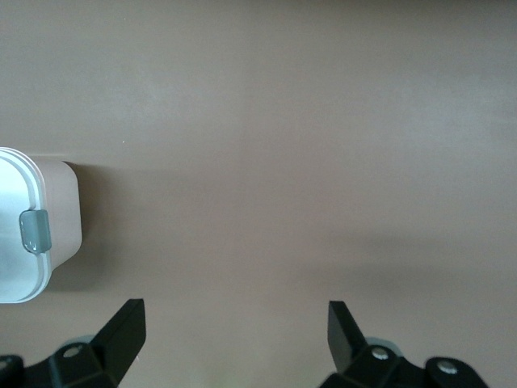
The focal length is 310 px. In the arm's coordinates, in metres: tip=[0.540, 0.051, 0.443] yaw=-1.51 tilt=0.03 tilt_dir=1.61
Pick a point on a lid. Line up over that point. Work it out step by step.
Lid: at (26, 268)
Where the gripper would land: (258, 199)
Gap right in the picture: about -0.340 m
Gap up in the picture: about -0.079 m
Picture right, in the arm's axes = (cos(yaw), sin(yaw)) = (cos(-1.51), sin(-1.51)) = (0.061, -0.998)
Picture up, in the arm's axes = (-sin(yaw), cos(yaw)) = (0.998, 0.061)
Move = gap right * picture right + gap up * picture up = -0.340 * (0.061, -0.998) + (-0.079) * (0.998, 0.061) = (-0.100, 0.335) m
Goal = tip + move = (0.540, 0.051) + (-0.100, 0.335) = (0.440, 0.386) m
Length of the move = sqrt((-0.100)^2 + 0.335^2) = 0.350 m
Lined up already (within 0.02 m)? 0.350 >= 0.02, so no
